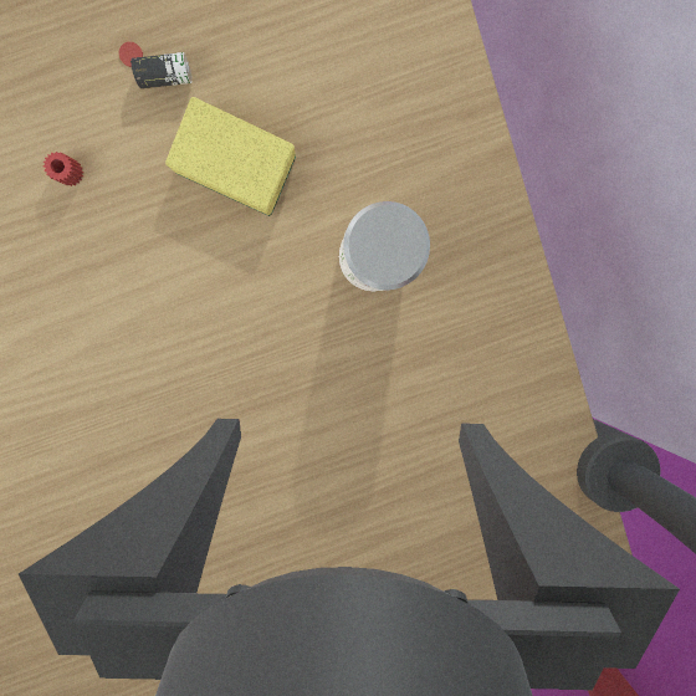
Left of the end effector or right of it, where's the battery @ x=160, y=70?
Left.
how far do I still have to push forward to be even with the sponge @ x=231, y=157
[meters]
0.358m.
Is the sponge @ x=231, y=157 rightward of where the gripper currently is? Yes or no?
No.
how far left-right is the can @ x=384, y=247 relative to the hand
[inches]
Right by 1.0in.
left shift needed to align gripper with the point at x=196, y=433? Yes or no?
Yes.
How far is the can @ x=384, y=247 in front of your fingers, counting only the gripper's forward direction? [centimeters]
26.3cm.
